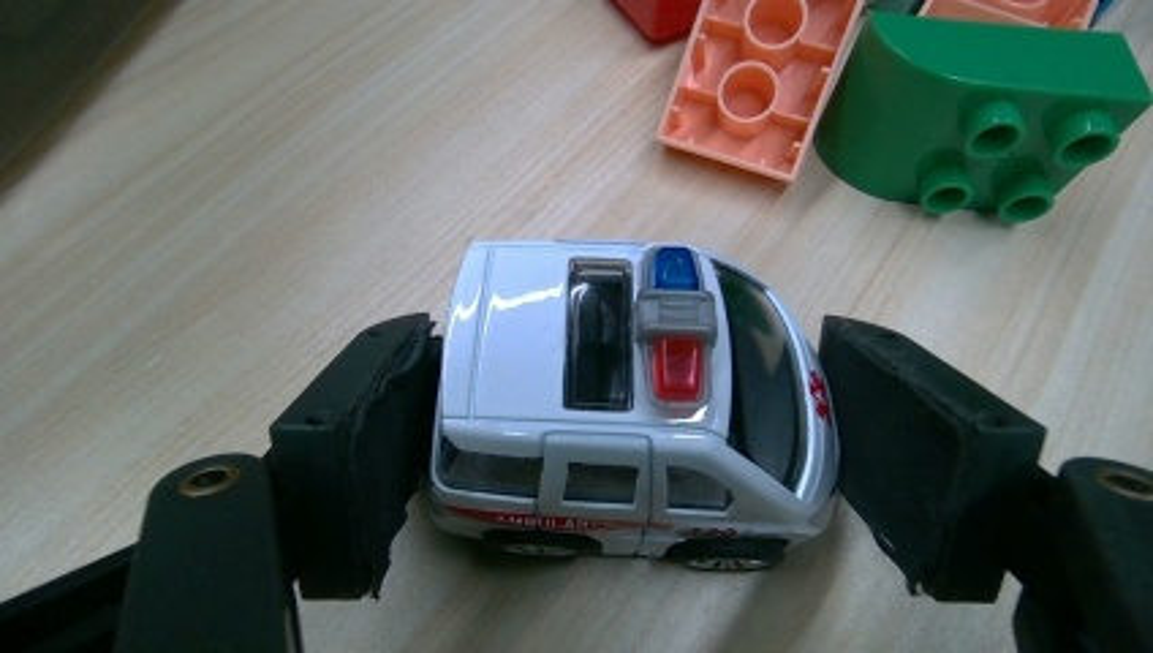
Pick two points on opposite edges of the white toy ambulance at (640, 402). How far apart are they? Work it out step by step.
True span ≈ 5.2 cm
Endpoints: (441, 389), (829, 416)
Apparent span = sqrt((829 - 441)^2 + (416 - 389)^2) = 389 px
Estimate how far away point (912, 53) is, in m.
0.111
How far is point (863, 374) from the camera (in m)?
0.080
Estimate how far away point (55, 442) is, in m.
0.106
